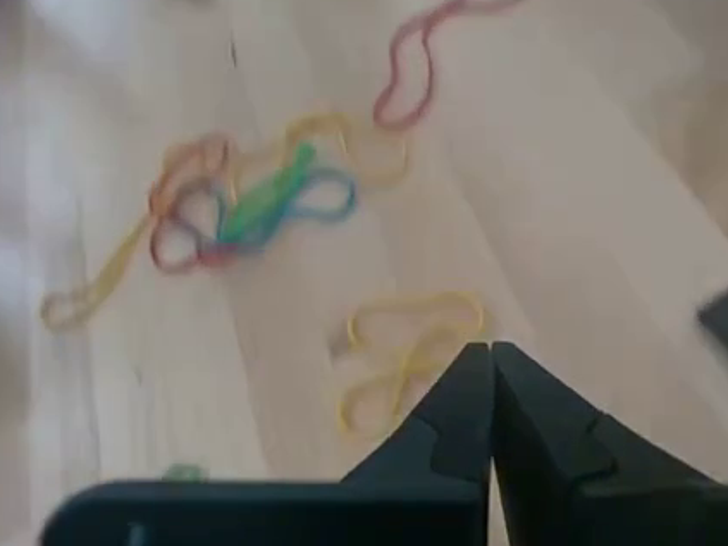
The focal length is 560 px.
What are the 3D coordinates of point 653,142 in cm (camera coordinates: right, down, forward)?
(14.1, -6.4, 25.8)

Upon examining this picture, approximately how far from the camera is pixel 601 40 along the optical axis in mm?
294

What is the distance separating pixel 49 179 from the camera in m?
0.435

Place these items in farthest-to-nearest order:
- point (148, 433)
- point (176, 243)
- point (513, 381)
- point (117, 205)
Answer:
point (117, 205) > point (176, 243) > point (148, 433) > point (513, 381)

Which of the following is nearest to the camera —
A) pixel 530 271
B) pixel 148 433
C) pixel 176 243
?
pixel 530 271

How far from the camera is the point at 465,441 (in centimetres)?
6.6

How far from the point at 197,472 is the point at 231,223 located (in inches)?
5.58

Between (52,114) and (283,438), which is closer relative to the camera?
(283,438)

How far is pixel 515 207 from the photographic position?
0.274 m

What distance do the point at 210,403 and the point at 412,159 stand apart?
169mm

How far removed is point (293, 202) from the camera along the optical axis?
33.2 centimetres

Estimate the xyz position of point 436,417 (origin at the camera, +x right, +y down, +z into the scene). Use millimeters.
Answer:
(10, 19, 72)

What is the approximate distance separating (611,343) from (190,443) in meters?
0.212

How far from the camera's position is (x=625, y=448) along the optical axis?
0.203 feet

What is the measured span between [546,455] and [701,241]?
0.691ft

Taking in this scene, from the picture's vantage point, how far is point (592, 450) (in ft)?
0.203

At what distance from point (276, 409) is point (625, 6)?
28.7 cm

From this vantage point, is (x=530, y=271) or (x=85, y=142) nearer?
(x=530, y=271)

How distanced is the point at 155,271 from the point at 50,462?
0.118 m

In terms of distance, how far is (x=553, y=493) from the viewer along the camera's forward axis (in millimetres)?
64

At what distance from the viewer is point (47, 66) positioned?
19.89 inches

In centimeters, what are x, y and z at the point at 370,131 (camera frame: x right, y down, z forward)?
(0.5, -8.3, 33.2)

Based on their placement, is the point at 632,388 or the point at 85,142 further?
the point at 85,142
